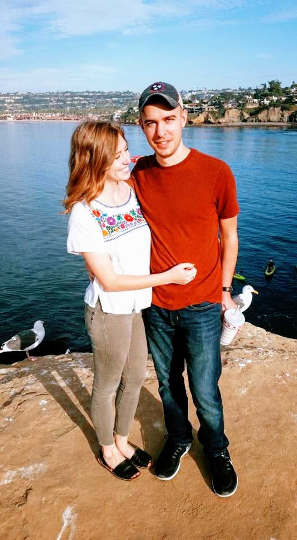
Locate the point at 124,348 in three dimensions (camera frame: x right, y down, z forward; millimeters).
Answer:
(-185, 608, 2848)

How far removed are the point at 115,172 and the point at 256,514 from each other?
2.86 metres

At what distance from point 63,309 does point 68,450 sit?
9.17 m

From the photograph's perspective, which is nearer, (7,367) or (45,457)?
(45,457)

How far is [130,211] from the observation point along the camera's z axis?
8.98 feet

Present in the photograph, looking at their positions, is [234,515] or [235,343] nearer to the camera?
[234,515]

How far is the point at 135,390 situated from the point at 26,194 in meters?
26.1

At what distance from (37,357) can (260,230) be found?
17.0 metres

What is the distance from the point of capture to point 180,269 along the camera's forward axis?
8.71ft

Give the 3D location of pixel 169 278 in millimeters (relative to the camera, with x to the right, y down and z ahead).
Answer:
(157, 60, 2672)

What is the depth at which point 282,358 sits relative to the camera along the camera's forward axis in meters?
5.10

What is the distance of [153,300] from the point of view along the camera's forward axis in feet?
9.58

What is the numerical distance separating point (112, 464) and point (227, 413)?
1396 millimetres

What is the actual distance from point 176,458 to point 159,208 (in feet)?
7.30

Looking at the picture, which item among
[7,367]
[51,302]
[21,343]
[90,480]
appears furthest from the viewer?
[51,302]

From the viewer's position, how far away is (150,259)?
285 centimetres

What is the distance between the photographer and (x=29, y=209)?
2319 centimetres

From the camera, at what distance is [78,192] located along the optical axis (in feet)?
8.25

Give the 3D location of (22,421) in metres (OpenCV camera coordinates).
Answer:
(-1.36, 1.64, 3.95)

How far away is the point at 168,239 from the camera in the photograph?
108 inches

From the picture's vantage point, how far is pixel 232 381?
179 inches

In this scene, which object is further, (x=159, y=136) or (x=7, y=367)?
(x=7, y=367)

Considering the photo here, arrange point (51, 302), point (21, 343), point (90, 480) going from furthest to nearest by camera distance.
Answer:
point (51, 302) → point (21, 343) → point (90, 480)
